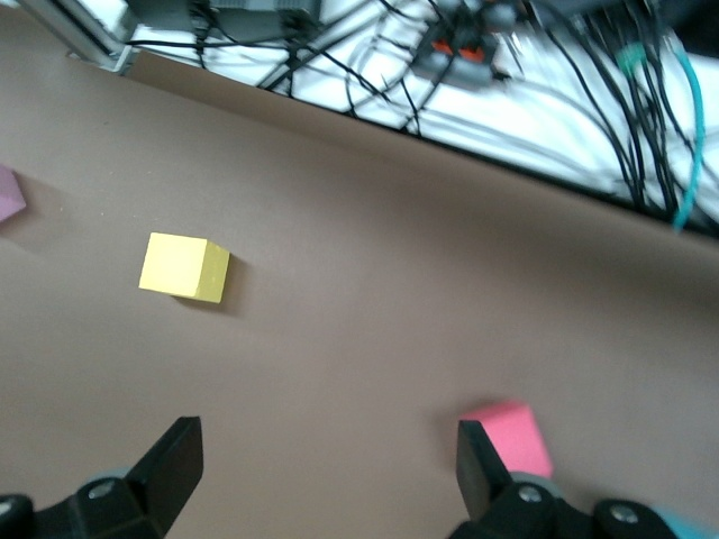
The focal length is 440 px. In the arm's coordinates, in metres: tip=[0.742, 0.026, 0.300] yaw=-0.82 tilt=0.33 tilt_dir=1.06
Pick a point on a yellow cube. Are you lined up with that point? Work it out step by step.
Yellow cube: pixel (183, 266)
Spot straight below the gripper: (381, 384)
Gap right in the image ≈ -0.192 m
Gap up in the image ≈ 0.121 m
Image right, in the arm's axes = (cos(yaw), sin(yaw)) = (cos(-0.82), sin(-0.82)) = (0.682, -0.731)
Image up, in the arm's axes = (-sin(yaw), cos(yaw)) = (0.731, 0.682)
Move = gap right * image right + gap up * image up = -0.192 * (0.682, -0.731) + 0.121 * (0.731, 0.682) = (-0.042, 0.223) m
New position = tip + move = (0.742, 0.026) + (-0.042, 0.223) = (0.700, 0.249) m
Distance to move = sqrt((-0.042)^2 + 0.223^2) = 0.227 m
Lined up (within 0.02 m)? 0.227 >= 0.02, so no
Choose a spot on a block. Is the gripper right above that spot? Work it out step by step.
Block: pixel (508, 421)
Spot straight below the gripper: (381, 384)
Gap right in the image ≈ 0.116 m
Gap up in the image ≈ -0.032 m
Image right, in the arm's axes = (cos(yaw), sin(yaw)) = (cos(-0.82), sin(-0.82)) = (0.682, -0.731)
Image up, in the arm's axes = (-sin(yaw), cos(yaw)) = (0.731, 0.682)
Move = gap right * image right + gap up * image up = 0.116 * (0.682, -0.731) + (-0.032) * (0.731, 0.682) = (0.056, -0.107) m
New position = tip + move = (0.742, 0.026) + (0.056, -0.107) = (0.798, -0.081) m
Distance to move = sqrt(0.056^2 + (-0.107)^2) = 0.121 m
Lined up (within 0.02 m)? 0.121 >= 0.02, so no
